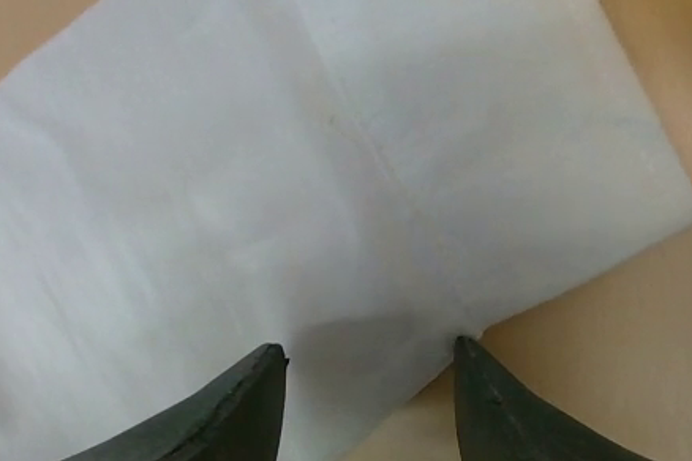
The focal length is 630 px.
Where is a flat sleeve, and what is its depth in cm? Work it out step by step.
Position in the image: (277, 161)
Edges: (93, 7), (377, 423)
Size in pixels = √((377 − 93)² + (423 − 7)²) = 504 px
Physical size ≈ 13.1 cm
Distance = focal length × physical size / size in pixels = 630 × 13.1 / 504 = 16.4 cm
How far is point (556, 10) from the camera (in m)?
0.14
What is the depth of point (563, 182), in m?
0.14
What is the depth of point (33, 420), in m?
0.19
